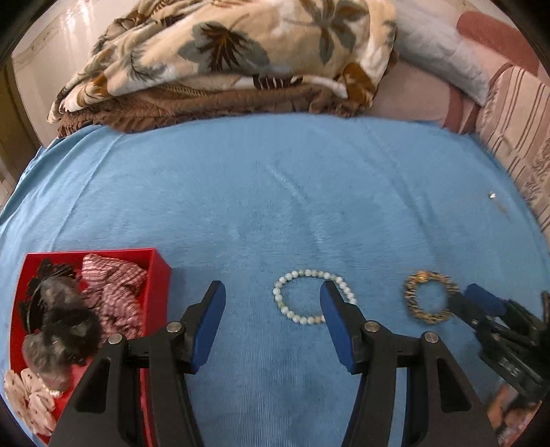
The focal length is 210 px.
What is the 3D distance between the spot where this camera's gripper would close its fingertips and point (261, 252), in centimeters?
5.9

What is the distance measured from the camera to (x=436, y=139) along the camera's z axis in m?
0.333

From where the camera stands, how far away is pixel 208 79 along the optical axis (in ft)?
0.922

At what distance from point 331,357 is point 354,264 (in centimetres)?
8.5

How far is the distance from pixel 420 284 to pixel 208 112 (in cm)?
41.5

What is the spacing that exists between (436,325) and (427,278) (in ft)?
0.161

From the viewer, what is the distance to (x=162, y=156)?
0.272 meters

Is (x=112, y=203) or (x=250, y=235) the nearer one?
(x=250, y=235)

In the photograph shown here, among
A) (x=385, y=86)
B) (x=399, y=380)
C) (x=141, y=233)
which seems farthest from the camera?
(x=385, y=86)

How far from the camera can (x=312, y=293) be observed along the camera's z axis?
16.6 centimetres

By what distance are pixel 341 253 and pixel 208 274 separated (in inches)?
4.72

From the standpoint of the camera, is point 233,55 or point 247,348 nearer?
point 247,348

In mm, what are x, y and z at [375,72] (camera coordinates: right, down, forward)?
(186, -288, 269)

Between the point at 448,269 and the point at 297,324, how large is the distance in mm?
178

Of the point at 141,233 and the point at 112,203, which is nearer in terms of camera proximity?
the point at 141,233

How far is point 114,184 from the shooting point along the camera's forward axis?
24.1 cm

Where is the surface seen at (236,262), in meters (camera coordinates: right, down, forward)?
(-0.032, 0.028, 0.181)

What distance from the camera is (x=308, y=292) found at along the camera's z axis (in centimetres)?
16.6

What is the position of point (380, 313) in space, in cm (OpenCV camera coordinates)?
(9.1, 7.1, 15.3)

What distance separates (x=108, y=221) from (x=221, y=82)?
28.1 cm

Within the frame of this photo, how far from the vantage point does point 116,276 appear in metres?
0.133

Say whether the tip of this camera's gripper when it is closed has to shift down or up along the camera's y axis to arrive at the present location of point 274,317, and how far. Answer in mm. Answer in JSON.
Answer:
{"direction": "down", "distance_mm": 33}

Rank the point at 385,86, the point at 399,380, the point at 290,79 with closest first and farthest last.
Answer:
1. the point at 399,380
2. the point at 290,79
3. the point at 385,86

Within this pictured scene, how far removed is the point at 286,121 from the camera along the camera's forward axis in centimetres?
32.4

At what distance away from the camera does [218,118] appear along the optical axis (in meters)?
0.335

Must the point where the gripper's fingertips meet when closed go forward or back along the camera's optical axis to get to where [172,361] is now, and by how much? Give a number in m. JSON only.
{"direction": "back", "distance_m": 0.077}

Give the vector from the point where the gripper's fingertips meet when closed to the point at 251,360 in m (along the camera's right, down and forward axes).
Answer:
(-0.016, 0.061, 0.004)
